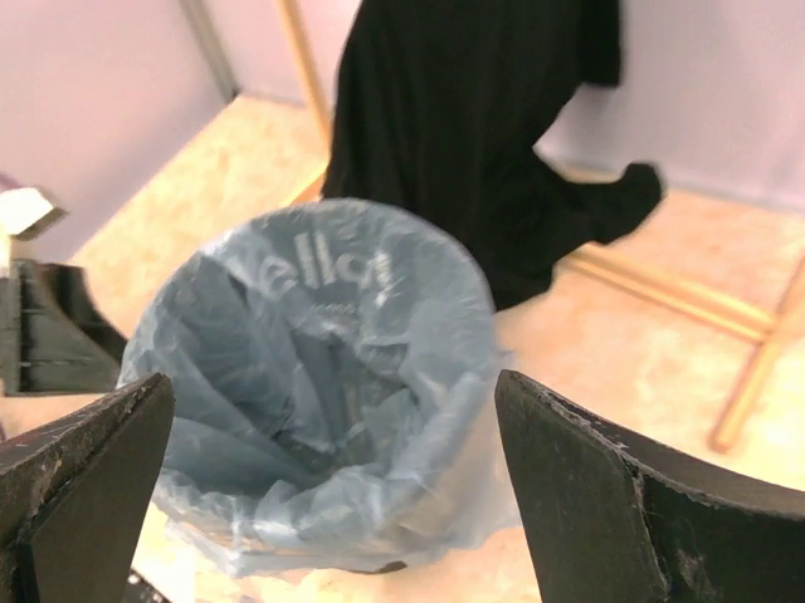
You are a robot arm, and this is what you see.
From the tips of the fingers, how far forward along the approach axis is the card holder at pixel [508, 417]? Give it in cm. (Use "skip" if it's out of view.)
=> skip
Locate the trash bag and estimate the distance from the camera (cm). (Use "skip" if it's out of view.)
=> [317, 327], 47.5 cm
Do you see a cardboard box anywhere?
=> no
